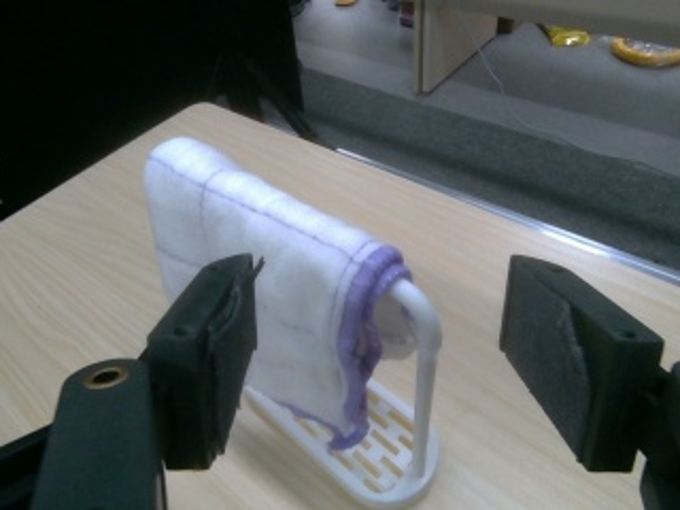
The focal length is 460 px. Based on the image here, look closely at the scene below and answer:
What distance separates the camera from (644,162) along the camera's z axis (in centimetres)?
138.5

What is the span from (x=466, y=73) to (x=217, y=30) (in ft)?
3.18

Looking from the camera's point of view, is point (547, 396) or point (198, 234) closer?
point (547, 396)

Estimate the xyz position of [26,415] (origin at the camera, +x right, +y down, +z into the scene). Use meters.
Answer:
(-0.241, 0.123, 0.351)

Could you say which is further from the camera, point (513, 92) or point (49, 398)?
point (513, 92)

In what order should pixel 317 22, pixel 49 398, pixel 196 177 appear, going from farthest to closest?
pixel 317 22
pixel 49 398
pixel 196 177

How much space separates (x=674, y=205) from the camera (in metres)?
1.26

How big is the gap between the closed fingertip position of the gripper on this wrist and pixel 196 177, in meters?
0.12

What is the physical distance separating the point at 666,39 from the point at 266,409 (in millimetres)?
1443

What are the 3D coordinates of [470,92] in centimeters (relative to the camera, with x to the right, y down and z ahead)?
(49.0, -60.9, 172.8)

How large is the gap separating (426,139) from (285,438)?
54.85 inches

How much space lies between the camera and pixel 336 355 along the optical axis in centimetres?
18.1

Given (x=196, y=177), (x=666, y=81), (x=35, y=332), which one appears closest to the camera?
(x=196, y=177)

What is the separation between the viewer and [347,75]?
1.92m

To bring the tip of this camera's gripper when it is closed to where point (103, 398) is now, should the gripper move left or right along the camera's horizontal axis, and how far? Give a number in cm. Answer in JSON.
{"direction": "left", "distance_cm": 3.9}

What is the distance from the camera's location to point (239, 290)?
3.41 inches

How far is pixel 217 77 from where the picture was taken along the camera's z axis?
149.2 centimetres

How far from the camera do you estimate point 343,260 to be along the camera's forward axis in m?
0.16

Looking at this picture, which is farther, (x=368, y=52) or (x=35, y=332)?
(x=368, y=52)

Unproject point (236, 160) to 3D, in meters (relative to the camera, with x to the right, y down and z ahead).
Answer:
(-0.120, -0.111, 0.540)

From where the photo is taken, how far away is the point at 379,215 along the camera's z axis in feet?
1.50

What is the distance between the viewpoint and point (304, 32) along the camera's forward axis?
87.51 inches

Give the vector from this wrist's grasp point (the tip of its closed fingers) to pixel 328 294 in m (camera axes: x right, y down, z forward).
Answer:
(-0.012, 0.007, 0.053)

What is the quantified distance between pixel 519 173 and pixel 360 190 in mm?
1081

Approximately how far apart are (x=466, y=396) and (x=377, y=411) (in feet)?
0.21

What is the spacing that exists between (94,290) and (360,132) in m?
1.33

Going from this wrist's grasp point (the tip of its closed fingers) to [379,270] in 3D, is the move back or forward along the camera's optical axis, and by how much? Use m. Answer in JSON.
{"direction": "forward", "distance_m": 0.044}
